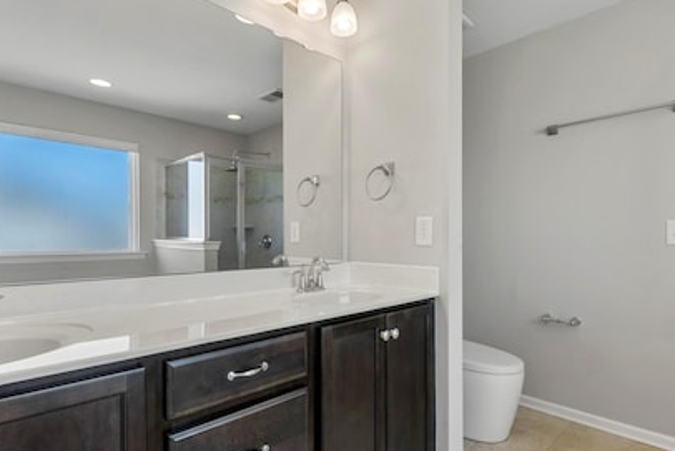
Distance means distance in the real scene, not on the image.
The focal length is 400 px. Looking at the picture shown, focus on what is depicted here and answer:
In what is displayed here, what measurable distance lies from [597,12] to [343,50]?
1461mm

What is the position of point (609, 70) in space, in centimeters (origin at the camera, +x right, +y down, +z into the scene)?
(150, -84, 218)

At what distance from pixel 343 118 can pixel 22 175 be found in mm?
1343

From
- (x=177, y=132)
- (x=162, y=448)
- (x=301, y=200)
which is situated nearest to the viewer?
(x=162, y=448)

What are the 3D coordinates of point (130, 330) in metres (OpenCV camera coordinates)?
(-0.58, 0.30, 1.11)

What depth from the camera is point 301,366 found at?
1.15 m

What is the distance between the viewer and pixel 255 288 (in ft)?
5.69

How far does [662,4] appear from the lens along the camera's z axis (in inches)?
79.4

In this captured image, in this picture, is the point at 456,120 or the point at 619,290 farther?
the point at 619,290

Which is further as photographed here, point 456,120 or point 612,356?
point 612,356

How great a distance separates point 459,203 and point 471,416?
1.15 metres

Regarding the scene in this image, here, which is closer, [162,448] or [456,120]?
[162,448]

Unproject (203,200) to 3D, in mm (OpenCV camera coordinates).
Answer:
(-534, -94, 1610)

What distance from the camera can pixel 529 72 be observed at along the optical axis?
8.16 ft

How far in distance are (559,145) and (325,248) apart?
1.55 meters

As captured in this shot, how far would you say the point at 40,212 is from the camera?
1264mm

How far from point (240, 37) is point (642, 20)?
6.76 ft

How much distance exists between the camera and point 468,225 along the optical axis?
2744 mm

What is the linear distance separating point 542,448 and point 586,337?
2.22ft

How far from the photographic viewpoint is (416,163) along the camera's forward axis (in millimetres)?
1755

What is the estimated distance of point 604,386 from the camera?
212cm

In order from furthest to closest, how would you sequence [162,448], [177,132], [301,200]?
[301,200] → [177,132] → [162,448]

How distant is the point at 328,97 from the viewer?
2.03 metres
